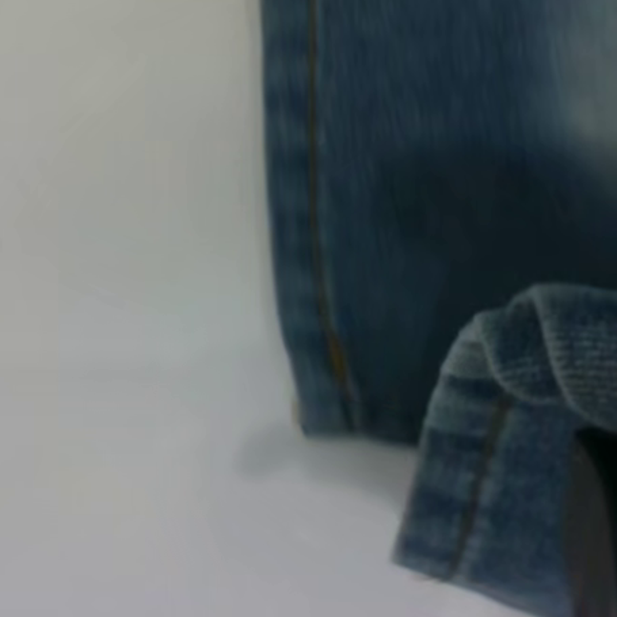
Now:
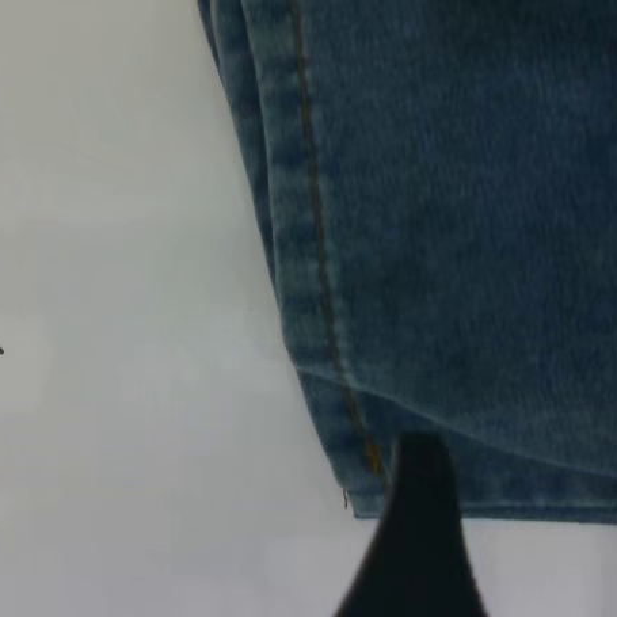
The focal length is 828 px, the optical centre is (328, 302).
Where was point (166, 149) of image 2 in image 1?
out of view
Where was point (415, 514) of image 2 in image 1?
on the gripper
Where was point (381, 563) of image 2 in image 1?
on the gripper
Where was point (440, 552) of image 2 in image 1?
on the gripper
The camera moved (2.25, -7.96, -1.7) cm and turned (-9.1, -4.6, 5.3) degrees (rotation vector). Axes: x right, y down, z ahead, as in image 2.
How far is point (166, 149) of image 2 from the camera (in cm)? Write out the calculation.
In image 1: out of view, so can't triangulate
Depth by eye: about 21.3 cm
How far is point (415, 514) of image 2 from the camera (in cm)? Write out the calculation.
In image 1: it moves with the camera, so can't triangulate
Depth by eye: about 10.0 cm
